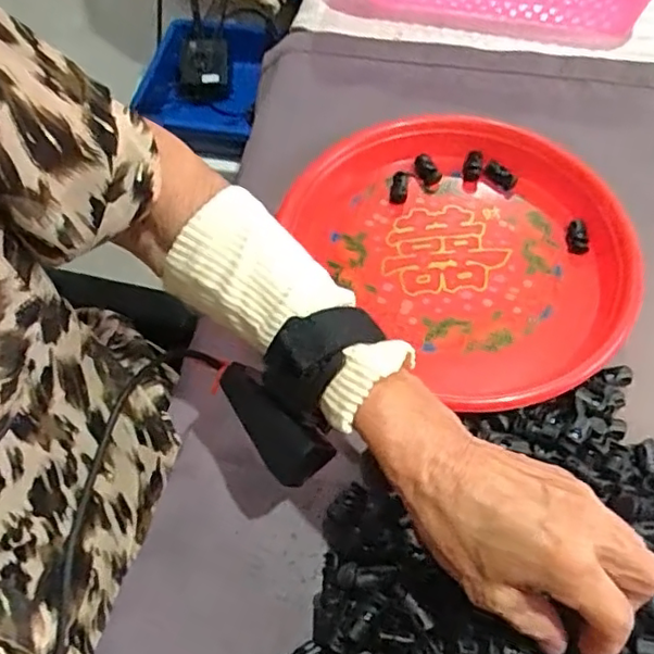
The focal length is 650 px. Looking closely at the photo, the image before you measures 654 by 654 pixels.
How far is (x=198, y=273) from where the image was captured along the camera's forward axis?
12.97 inches

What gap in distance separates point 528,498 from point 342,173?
31.6 cm

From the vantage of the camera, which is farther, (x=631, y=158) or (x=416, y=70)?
(x=416, y=70)

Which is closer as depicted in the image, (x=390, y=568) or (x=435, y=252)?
(x=390, y=568)

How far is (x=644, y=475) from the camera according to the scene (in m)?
0.383

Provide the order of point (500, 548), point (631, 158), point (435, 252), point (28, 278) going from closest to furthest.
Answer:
point (500, 548) → point (28, 278) → point (435, 252) → point (631, 158)

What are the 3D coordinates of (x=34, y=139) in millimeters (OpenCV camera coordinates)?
(-124, -79, 275)

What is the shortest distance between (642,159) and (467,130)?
6.17 inches

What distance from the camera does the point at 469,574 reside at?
0.941 feet

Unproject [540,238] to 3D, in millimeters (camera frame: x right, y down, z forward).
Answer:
(163, -68, 499)

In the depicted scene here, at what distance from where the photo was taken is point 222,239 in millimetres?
327

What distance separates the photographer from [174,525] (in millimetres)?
394

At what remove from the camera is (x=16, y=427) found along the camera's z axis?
323mm

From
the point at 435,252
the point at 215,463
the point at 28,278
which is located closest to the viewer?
the point at 28,278

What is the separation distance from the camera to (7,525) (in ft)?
1.054

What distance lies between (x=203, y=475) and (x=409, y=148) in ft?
1.015

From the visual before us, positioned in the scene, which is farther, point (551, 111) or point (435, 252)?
point (551, 111)

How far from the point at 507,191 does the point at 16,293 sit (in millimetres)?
380

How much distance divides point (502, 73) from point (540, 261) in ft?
0.705

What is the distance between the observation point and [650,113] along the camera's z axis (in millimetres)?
580

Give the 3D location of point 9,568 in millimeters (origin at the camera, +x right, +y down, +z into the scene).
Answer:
(-159, 121, 326)

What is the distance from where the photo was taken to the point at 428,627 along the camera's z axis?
33.0 centimetres

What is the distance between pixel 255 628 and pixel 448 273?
10.83 inches
